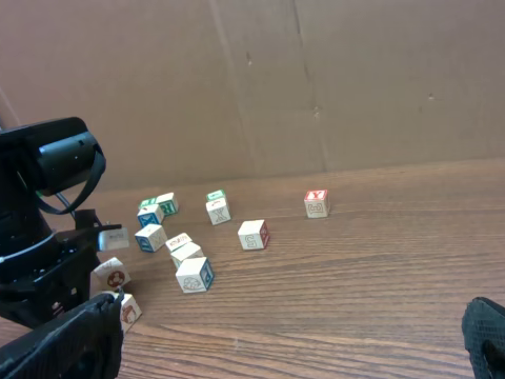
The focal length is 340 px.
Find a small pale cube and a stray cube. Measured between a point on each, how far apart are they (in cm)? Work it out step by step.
Small pale cube: pixel (150, 236), depth: about 51.3 cm
Stray cube: pixel (254, 232), depth: about 44.9 cm
Gap in the image plane: about 16.5 cm
Depth gap = 51.3 - 44.9 = 6.4 cm
Distance = sqrt(gap in the image plane^2 + depth gap^2) = sqrt(16.5^2 + 6.4^2) = 17.7 cm
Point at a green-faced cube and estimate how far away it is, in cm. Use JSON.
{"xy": [216, 195], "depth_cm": 58.0}
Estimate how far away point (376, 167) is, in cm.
62.2
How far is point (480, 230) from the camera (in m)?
0.40
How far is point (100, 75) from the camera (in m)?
0.70
